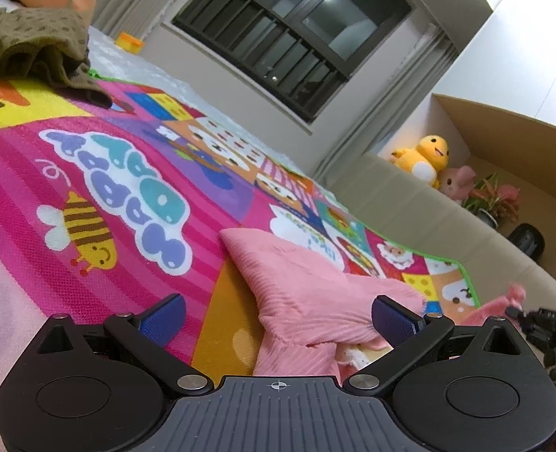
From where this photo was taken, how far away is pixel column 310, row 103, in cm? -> 221.8 centimetres
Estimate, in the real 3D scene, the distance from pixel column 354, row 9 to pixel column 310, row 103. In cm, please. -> 94.7 centimetres
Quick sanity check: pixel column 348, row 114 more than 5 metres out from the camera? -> No
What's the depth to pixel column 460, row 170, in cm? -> 137.0 centimetres
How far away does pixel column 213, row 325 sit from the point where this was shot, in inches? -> 6.3 inches
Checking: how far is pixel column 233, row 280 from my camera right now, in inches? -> 8.3 inches
